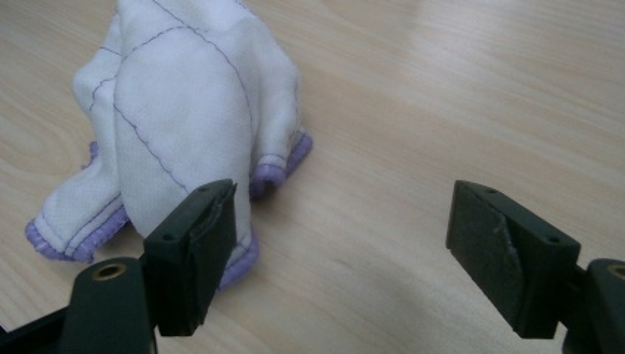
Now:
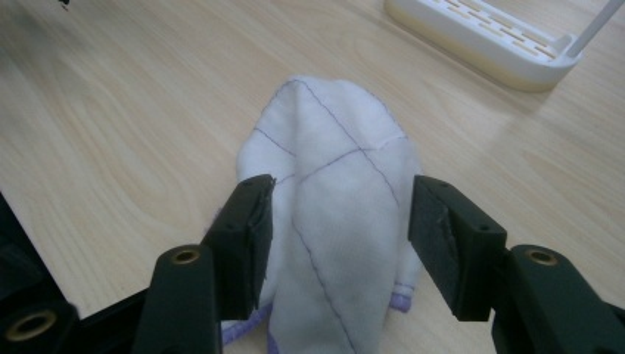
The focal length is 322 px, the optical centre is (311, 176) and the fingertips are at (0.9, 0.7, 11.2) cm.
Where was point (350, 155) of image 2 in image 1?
[171, 30]
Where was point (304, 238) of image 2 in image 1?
[125, 115]
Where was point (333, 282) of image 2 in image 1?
[168, 152]
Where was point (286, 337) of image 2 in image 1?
[146, 223]
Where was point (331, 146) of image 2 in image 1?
[150, 26]
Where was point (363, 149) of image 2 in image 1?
[194, 28]
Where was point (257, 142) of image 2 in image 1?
[98, 58]
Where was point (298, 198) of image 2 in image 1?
[118, 80]
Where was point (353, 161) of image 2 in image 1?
[175, 35]
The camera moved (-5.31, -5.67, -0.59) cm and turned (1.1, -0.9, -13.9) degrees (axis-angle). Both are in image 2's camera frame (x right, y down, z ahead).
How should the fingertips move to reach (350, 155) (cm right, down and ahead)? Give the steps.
Match in image 1: (171, 30)
Lens distortion: small
With the camera's turn undone = (171, 30) rotated by (-1.1, 0.9, 13.9) degrees = (216, 10)
Parallax in y = 10 - 155 = -145 px
Pixels from centre = 10 - 176 = -166 px
Depth = (focal length * move down - pixels from centre * move ahead) / parallax = (322 * (-5.67) - (-166) * (-0.59)) / (-145) = (-1825.74 - 97.94) / (-145) = -1923.68 / (-145) = 13.3 cm
Right of the camera = (x - centre x) * depth / focal length = (350 - 311) * 13.3 / 322 = 1.6 cm
Down from the camera = (y - centre y) * depth / focal length = (155 - 176) * 13.3 / 322 = -0.9 cm
From the fingertips = (right, down, depth) - fingertips = (1.6, -0.9, 13.3) - (0.9, 0.7, 11.2) = (0.7, -1.6, 2.1) cm
Between the fingers? no
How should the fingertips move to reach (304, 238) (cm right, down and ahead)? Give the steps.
Match in image 1: (125, 115)
Lens distortion: small
With the camera's turn undone = (125, 115) rotated by (-1.1, 0.9, 13.9) degrees = (152, 80)
Parallax in y = 80 - 238 = -158 px
Pixels from centre = 80 - 176 = -96 px
Depth = (focal length * move down - pixels from centre * move ahead) / parallax = (322 * (-5.67) - (-96) * (-0.59)) / (-158) = (-1825.74 - 56.64) / (-158) = -1882.38 / (-158) = 11.9 cm
Right of the camera = (x - centre x) * depth / focal length = (304 - 311) * 11.9 / 322 = -0.3 cm
Down from the camera = (y - centre y) * depth / focal length = (238 - 176) * 11.9 / 322 = 2.3 cm
From the fingertips = (right, down, depth) - fingertips = (-0.3, 2.3, 11.9) - (0.9, 0.7, 11.2) = (-1.2, 1.6, 0.7) cm
Between the fingers? no
